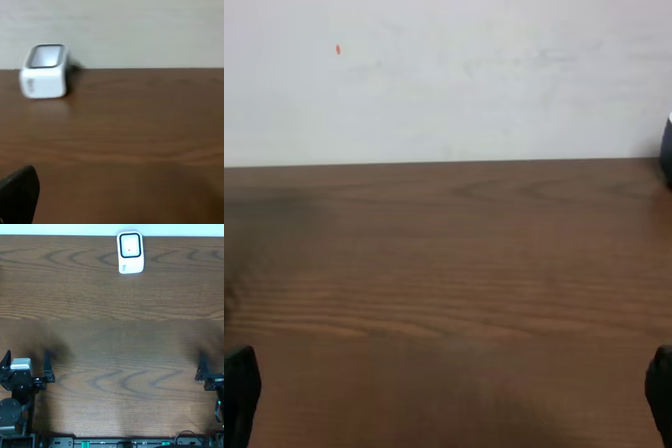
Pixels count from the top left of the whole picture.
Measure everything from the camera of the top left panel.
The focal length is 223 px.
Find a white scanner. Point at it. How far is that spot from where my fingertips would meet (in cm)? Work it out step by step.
Where the fingertips would meet: pixel (143, 181), depth ≈ 9.5 cm
White scanner: pixel (44, 71), depth ≈ 43.7 cm
Forward = object depth − fingertip depth = 43.7 − 9.5 = 34.2 cm
Right of the fingertips ≈ -19.5 cm
Down from the fingertips ≈ -9.0 cm
Distance = √(forward² + right² + down²) = √(34.2² + (-19.5)² + (-9.0)²) = 40.4 cm
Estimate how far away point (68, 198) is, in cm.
27.1
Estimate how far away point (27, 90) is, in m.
0.450
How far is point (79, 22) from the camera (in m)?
0.535
